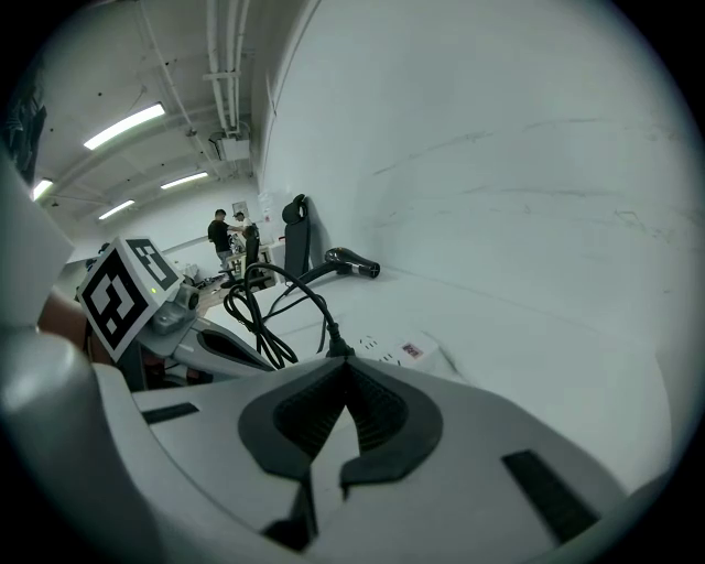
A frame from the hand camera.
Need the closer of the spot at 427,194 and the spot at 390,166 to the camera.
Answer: spot at 427,194
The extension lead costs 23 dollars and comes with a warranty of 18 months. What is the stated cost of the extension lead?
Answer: The extension lead costs 23 dollars.
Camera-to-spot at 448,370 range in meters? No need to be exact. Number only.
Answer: 0.17
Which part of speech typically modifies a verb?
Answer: An adverb typically modifies a verb.
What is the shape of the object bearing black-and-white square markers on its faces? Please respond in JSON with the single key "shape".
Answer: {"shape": "cube"}
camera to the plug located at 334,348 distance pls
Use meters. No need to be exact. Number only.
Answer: 0.17
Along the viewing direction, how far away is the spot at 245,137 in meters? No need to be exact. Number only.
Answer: 2.32
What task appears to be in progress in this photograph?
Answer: A gripper appears to be handling the plug of a power cord near a power strip, possibly in order to plug it in.
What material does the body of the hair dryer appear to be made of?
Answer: Dark, glossy plastic
